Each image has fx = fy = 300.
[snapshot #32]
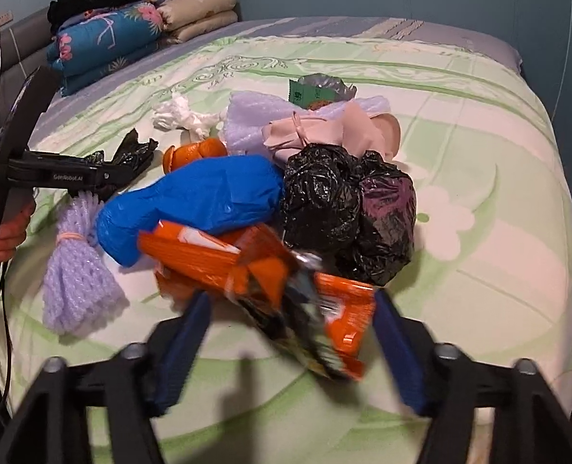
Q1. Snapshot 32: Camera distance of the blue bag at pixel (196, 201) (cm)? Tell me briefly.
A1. 18.8 cm, roughly.

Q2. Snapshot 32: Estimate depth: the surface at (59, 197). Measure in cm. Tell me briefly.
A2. Depth: 29.3 cm.

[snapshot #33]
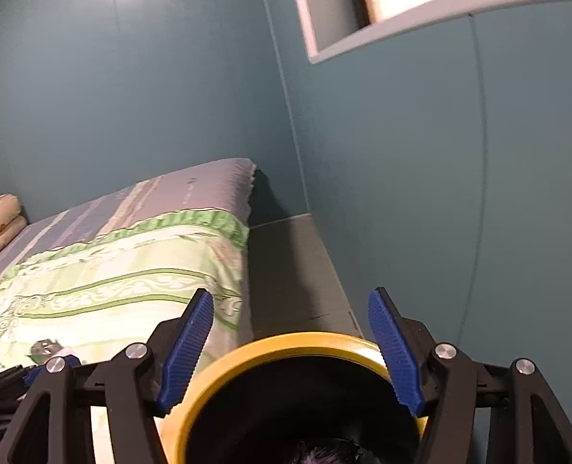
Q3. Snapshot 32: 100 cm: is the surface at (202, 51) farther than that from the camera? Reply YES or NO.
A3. NO

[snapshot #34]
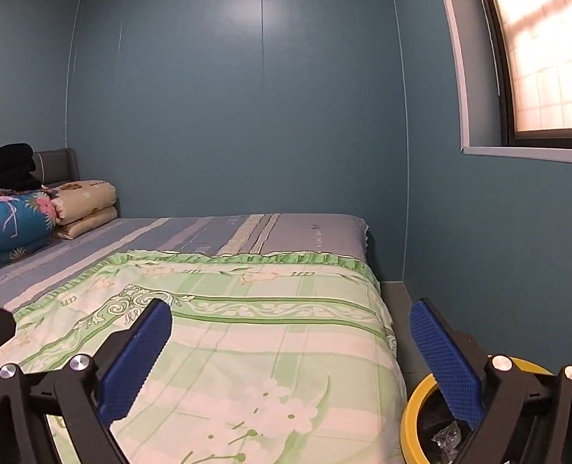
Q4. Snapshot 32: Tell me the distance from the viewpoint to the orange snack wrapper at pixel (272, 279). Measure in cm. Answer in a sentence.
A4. The depth is 11.3 cm.

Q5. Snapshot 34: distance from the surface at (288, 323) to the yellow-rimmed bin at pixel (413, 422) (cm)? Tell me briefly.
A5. About 33.4 cm apart.

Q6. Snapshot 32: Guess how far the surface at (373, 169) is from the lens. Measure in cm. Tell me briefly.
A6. Roughly 15.1 cm.

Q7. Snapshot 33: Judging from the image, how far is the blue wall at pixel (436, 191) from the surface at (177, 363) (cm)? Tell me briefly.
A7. Roughly 31.1 cm.

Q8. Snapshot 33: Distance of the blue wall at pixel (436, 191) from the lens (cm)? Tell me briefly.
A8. Looks like 30.1 cm.

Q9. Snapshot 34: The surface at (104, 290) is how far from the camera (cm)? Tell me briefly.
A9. Estimated at 76.7 cm.

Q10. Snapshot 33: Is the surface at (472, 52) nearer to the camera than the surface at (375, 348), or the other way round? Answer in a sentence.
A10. The nearer one is the surface at (472, 52).

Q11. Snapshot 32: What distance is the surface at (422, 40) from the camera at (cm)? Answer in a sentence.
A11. The depth is 74.0 cm.

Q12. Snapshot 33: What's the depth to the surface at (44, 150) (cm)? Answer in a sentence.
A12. It's 143.1 cm away.

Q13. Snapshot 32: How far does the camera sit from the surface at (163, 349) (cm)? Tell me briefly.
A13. About 7.8 cm from the camera.

